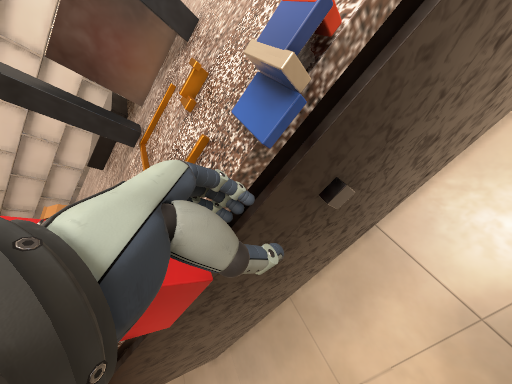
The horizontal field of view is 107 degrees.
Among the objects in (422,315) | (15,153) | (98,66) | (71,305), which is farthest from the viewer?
(15,153)

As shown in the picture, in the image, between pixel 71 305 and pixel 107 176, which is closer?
pixel 71 305

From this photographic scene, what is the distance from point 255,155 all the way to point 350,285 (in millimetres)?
922

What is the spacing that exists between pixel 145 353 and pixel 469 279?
41.77 inches

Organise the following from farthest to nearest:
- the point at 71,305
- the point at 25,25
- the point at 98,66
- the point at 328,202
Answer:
the point at 25,25
the point at 98,66
the point at 328,202
the point at 71,305

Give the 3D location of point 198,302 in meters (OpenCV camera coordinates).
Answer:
(-0.137, 0.262, 0.448)

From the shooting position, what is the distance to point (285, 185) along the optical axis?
300 millimetres

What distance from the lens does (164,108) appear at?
493mm

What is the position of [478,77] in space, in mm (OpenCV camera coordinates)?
(425, -219, 360)

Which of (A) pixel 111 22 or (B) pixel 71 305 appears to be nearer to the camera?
(B) pixel 71 305

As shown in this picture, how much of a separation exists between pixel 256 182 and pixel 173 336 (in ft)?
1.689

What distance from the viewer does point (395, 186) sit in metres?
0.564

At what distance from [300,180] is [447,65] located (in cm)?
28.3

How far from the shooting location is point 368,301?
0.826 m

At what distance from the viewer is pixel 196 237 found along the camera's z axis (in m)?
0.077

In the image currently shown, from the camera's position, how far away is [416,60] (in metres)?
0.251

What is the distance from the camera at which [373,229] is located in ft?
2.880

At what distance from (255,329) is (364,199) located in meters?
1.083

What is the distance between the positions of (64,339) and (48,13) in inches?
58.39

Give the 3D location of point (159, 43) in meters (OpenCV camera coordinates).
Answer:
(-0.301, -0.463, 0.588)

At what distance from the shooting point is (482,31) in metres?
0.275

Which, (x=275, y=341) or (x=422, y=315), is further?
(x=275, y=341)

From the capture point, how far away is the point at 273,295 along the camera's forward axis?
0.760 metres
